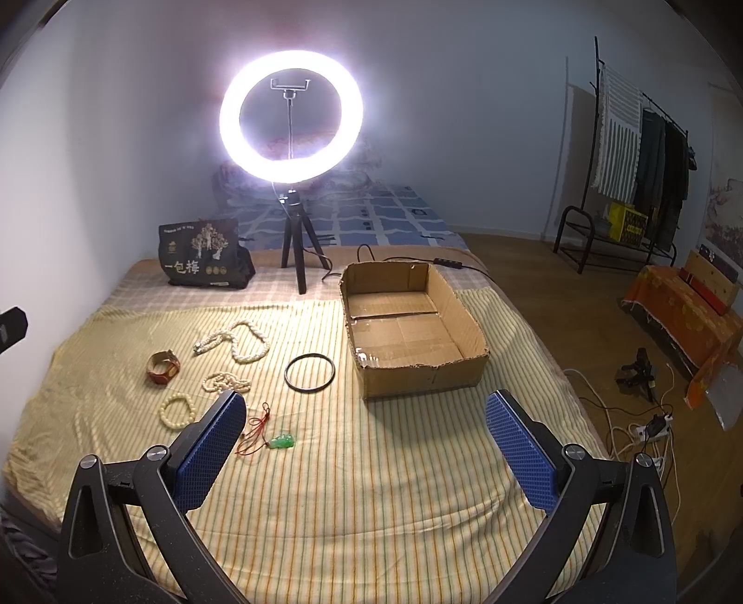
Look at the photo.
Measure the width of the cardboard box @ (413, 338) from the image. Give it in cm.
19 centimetres
How far apart are the cardboard box @ (413, 338) and the black printed bag @ (202, 252) in real space, point to point in cm?
46 centimetres
Which of the cardboard box @ (413, 338) or the small black tripod @ (297, 219) is the shorter distance from the camera?
the cardboard box
